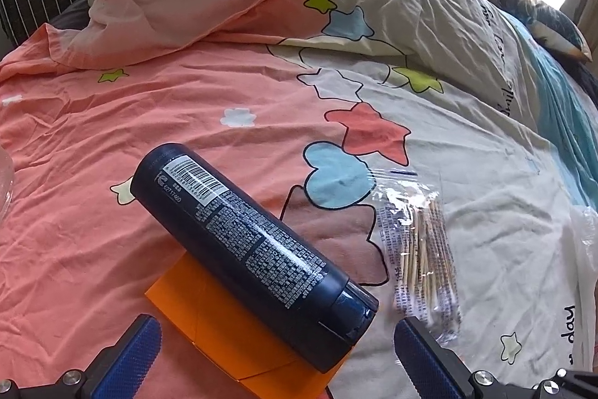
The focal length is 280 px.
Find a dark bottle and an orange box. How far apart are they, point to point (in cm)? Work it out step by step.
Dark bottle: at (252, 251), depth: about 11.5 cm
Orange box: at (242, 341), depth: about 12.7 cm
Offset in the image plane: about 4.4 cm
Depth offset = 12.7 - 11.5 = 1.2 cm
Total distance = sqrt(offset in the image plane^2 + depth offset^2) = sqrt(4.4^2 + 1.2^2) = 4.6 cm
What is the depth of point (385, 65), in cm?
27.8
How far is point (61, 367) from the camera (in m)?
0.122
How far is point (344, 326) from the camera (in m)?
0.106
